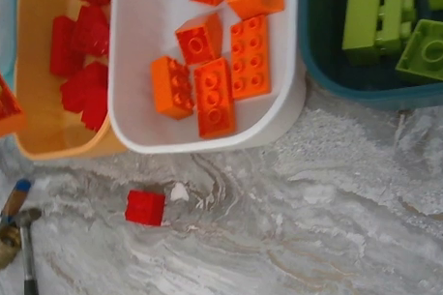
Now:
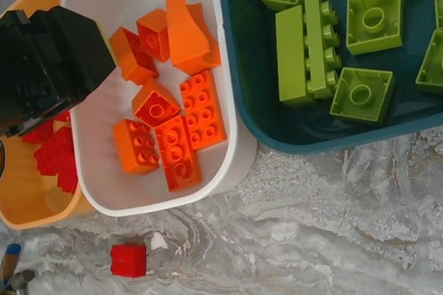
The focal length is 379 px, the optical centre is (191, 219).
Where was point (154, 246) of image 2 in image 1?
[174, 196]
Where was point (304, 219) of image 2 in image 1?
[343, 183]
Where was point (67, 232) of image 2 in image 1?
[82, 174]
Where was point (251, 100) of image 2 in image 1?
[315, 41]
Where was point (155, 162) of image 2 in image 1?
[190, 107]
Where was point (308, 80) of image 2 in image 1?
[378, 30]
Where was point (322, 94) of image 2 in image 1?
[390, 48]
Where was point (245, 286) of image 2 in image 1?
[266, 248]
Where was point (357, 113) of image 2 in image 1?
[427, 71]
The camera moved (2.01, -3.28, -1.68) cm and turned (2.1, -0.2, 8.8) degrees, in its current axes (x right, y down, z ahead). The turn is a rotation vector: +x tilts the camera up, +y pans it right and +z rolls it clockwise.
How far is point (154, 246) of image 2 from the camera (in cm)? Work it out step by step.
Same point in image 1: (174, 196)
Lens distortion: small
With the camera's turn undone = (174, 196) rotated by (-2.1, 0.2, -8.8) degrees = (173, 213)
Parallax in y = 213 - 246 = -33 px
Pixels from centre = 213 - 219 = -6 px
Depth = (focal length * move down - pixels from centre * move ahead) / parallax = (379 * (-3.28) - (-6) * (-1.68)) / (-33) = (-1243.12 - 10.08) / (-33) = -1253.2 / (-33) = 38.0 cm
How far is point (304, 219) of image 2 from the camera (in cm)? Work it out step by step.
Same point in image 1: (343, 183)
Lens distortion: small
With the camera's turn undone = (343, 183) rotated by (-2.1, 0.2, -8.8) degrees = (338, 174)
Parallax in y = 174 - 219 = -45 px
Pixels from centre = 174 - 219 = -45 px
Depth = (focal length * move down - pixels from centre * move ahead) / parallax = (379 * (-3.28) - (-45) * (-1.68)) / (-45) = (-1243.12 - 75.6) / (-45) = -1318.72 / (-45) = 29.3 cm
